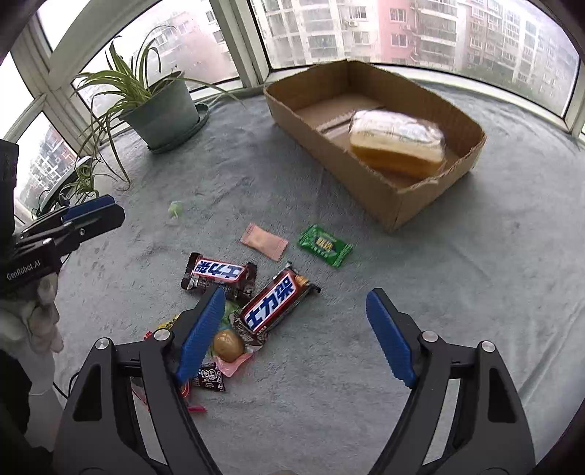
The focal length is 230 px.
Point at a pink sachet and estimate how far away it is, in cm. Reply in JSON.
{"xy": [271, 244], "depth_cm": 21.6}
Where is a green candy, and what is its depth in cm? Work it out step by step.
Pixel: (315, 239)
Endpoints: (304, 232), (344, 257)
Size in pixels = sqrt((344 - 304)**2 + (257 - 232)**2) = 47 px
Real size ~ 4.5 cm
Distance from the camera = focal length * real size / size in pixels = 230 * 4.5 / 47 = 22.0 cm
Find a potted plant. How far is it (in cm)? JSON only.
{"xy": [161, 111], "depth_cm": 29.5}
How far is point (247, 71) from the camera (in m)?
0.355
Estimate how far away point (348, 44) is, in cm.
32.1
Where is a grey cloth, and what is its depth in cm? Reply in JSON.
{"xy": [456, 289], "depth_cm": 15.7}
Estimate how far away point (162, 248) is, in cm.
24.9
